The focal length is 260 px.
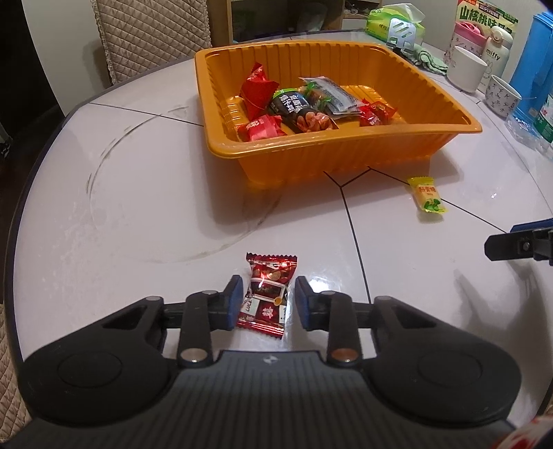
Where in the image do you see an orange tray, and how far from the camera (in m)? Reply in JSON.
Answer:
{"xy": [345, 152], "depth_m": 0.204}

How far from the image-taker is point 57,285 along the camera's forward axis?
0.167m

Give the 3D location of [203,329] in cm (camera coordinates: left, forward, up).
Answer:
(2.1, 7.3, -3.4)

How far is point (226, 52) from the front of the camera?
26.7 centimetres

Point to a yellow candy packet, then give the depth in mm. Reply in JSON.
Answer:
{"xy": [428, 193], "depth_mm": 209}

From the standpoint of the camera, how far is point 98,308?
0.529 ft

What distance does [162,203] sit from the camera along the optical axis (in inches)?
8.54

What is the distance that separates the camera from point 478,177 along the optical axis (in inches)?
9.70

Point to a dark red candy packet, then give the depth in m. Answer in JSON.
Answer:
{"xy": [268, 290], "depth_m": 0.158}

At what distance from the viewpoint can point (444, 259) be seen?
0.187 metres

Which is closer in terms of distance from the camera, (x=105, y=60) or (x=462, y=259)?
(x=462, y=259)

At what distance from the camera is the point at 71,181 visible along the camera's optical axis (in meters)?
0.235

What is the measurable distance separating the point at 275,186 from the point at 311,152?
5.0 cm

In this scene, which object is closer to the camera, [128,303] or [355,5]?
[128,303]

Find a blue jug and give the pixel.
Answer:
(533,79)

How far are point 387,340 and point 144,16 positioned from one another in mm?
1099

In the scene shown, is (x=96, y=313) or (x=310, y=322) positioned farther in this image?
(x=96, y=313)

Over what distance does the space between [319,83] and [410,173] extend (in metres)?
0.155

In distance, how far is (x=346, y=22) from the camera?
96.2 cm

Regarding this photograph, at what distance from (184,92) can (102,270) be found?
0.892 feet

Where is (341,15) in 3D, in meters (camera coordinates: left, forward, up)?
(-0.342, 0.918, 0.974)
